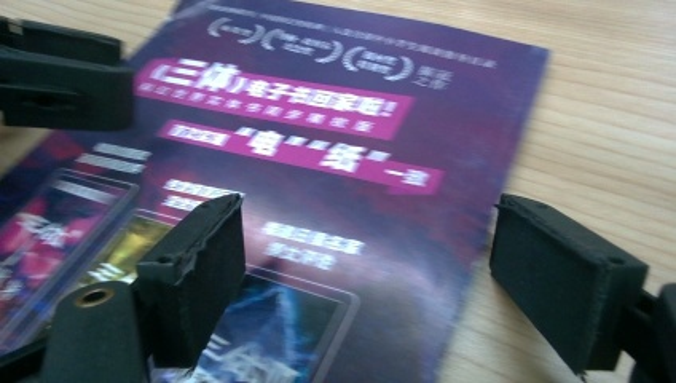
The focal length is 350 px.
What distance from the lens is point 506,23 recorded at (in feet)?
0.52

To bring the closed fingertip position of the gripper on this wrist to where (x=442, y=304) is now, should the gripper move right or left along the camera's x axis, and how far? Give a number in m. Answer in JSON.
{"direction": "right", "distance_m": 0.019}

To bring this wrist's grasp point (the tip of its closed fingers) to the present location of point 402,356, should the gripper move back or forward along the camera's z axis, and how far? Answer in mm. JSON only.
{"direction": "back", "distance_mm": 25}

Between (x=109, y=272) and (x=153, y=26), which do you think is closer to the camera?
(x=109, y=272)

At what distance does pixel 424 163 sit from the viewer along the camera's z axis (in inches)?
4.59

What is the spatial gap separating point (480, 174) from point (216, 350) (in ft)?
0.31

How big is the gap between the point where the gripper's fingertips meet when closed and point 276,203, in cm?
3.0

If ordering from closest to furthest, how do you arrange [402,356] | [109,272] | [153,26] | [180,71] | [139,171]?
[402,356] → [109,272] → [139,171] → [180,71] → [153,26]

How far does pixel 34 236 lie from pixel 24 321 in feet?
0.11

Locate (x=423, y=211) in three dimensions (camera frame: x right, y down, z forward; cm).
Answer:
(2.7, 0.6, 10.8)

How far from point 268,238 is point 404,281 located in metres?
0.04

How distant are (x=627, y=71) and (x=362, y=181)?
0.369 feet

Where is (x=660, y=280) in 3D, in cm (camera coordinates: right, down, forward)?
(8.8, 2.4, 9.4)

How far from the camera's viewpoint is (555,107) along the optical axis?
0.422 ft

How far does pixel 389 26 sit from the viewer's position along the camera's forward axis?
6.11 inches

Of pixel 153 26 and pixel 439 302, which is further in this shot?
pixel 153 26

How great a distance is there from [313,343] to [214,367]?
27 millimetres

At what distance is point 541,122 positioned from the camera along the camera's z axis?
0.13 m

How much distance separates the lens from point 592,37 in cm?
14.4

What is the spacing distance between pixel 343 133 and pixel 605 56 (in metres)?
0.11

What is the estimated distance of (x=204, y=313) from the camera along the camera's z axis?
68mm

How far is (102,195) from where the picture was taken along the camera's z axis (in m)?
0.13

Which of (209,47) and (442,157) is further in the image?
(209,47)

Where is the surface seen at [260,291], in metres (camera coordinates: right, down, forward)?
(-0.023, 0.029, 0.102)

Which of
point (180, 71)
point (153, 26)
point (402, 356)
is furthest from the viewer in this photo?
point (153, 26)

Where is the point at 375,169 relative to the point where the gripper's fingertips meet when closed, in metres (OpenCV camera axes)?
(0.004, -0.014, 0.006)

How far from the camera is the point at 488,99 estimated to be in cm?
12.7
